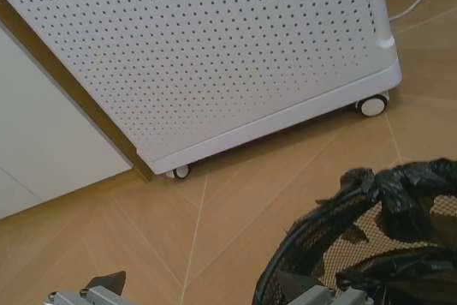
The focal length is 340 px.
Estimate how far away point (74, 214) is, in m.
1.107
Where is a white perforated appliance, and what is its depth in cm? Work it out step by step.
Pixel: (198, 72)
Opposite edges: (80, 81), (399, 81)
Size in pixels = 399 − 80 = 319 px
Actual size ≈ 61.2 cm
Distance from the camera = focal length × actual size ÷ size in pixels = 340 × 61.2 ÷ 319 = 65.2 cm
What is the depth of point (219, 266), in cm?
64.1
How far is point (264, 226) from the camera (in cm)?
64.4
